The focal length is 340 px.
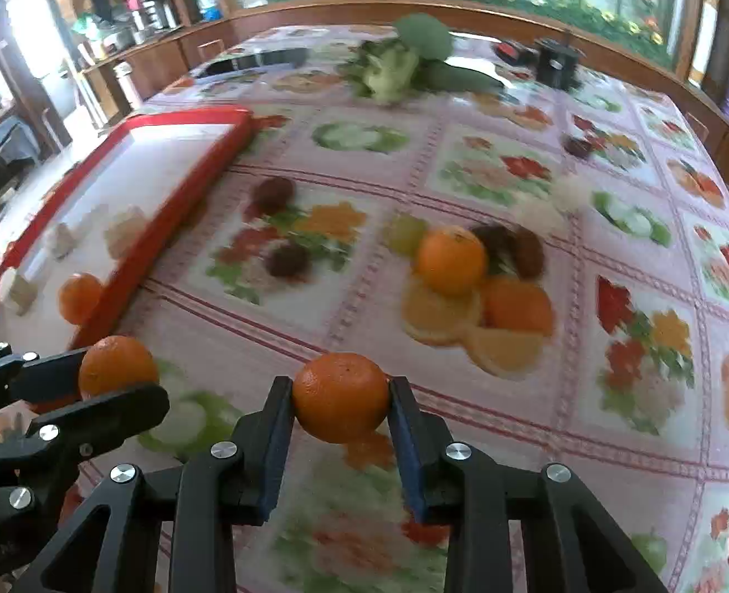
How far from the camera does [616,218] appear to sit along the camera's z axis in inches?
8.21

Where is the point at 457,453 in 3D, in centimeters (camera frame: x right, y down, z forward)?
(2.4, 4.0, 7.8)

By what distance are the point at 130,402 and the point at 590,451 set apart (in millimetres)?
200

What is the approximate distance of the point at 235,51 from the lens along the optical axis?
1.537 feet

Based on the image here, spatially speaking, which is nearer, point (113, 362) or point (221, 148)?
point (113, 362)

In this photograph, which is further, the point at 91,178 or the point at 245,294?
the point at 91,178

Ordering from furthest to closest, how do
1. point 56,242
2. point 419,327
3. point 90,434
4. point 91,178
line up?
point 91,178
point 56,242
point 419,327
point 90,434

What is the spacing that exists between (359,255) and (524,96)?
308 mm

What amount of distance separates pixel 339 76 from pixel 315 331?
33.7cm

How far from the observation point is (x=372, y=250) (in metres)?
0.200

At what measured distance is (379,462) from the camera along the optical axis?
138 millimetres

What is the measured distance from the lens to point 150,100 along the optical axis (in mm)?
383

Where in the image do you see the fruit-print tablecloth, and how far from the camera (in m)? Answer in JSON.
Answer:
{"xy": [478, 112], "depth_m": 0.287}

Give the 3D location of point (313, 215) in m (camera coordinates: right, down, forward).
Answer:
(-0.033, -0.053, 0.219)

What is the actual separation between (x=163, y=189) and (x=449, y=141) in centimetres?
24.9

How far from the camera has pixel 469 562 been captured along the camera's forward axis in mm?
46

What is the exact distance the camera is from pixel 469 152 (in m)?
0.249

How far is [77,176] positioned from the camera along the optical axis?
0.853 feet
